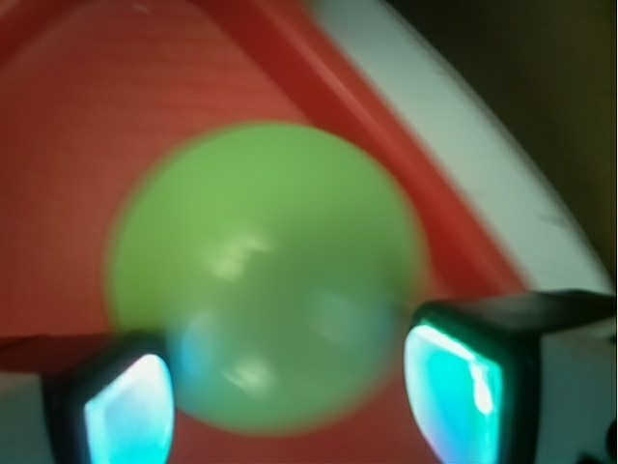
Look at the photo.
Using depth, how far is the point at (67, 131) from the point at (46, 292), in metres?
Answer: 0.055 metres
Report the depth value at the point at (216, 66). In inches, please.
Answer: 4.5 inches
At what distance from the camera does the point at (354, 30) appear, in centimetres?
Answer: 12.7 centimetres
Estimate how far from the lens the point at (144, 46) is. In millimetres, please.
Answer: 110 millimetres
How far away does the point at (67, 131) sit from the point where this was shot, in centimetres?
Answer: 10.4 centimetres
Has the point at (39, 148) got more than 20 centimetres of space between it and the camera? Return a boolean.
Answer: false
